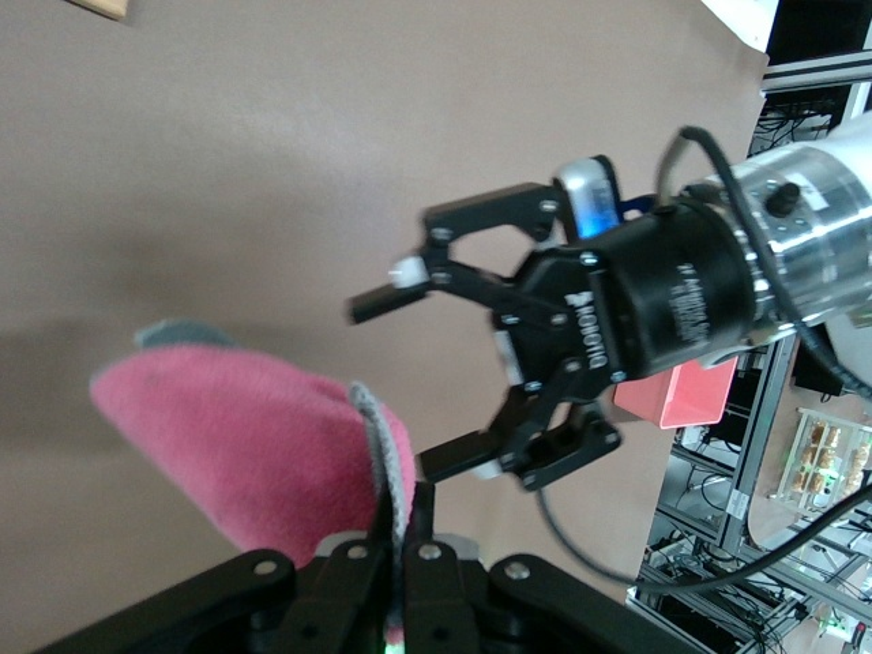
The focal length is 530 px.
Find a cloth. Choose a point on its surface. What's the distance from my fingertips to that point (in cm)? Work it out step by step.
Where the fingertips would meet: at (407, 532), depth ≈ 16.4 cm
Cloth: at (232, 436), depth ≈ 18.8 cm
Forward = object depth − fingertip depth = 18.8 − 16.4 = 2.4 cm
Right of the fingertips ≈ -6.4 cm
Down from the fingertips ≈ -2.5 cm
Distance = √(forward² + right² + down²) = √(2.4² + (-6.4)² + (-2.5)²) = 7.3 cm
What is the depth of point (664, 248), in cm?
23.6
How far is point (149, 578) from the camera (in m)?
0.50
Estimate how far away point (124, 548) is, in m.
0.48
